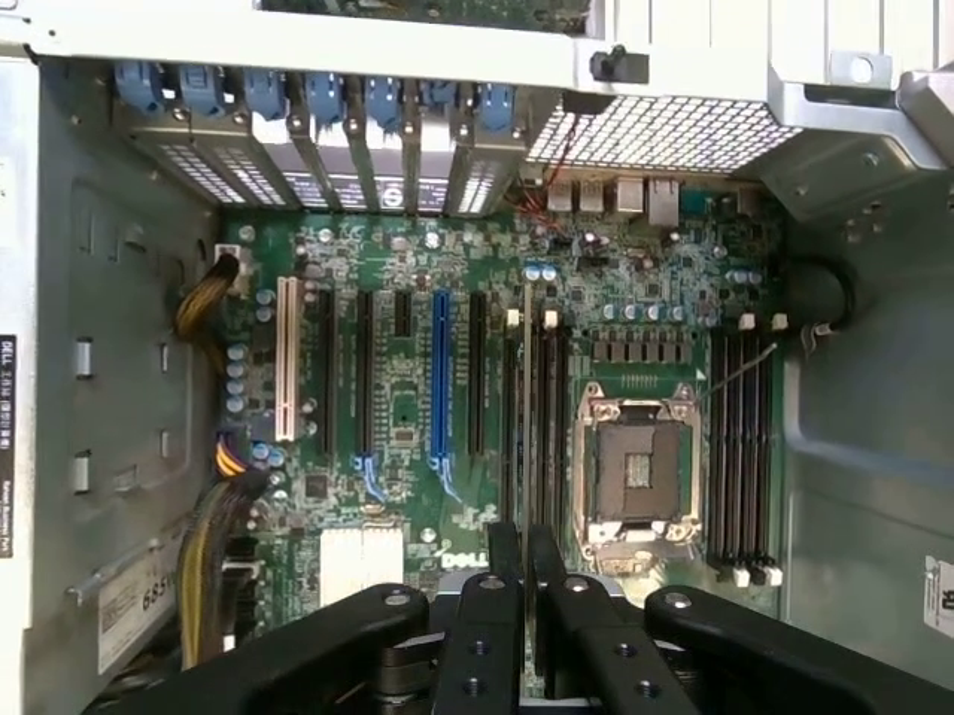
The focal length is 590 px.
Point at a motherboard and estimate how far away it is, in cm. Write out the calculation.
Location: (441, 379)
Endpoints: (223, 418), (778, 399)
Size in pixels = √((778 − 223)² + (418 − 399)²) = 555 px
True size ≈ 31.6 cm
Distance = focal length × true size ÷ size in pixels = 590 × 31.6 ÷ 555 = 33.6 cm
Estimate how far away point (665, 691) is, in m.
0.073
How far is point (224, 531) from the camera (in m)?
0.238
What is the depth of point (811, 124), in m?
0.208
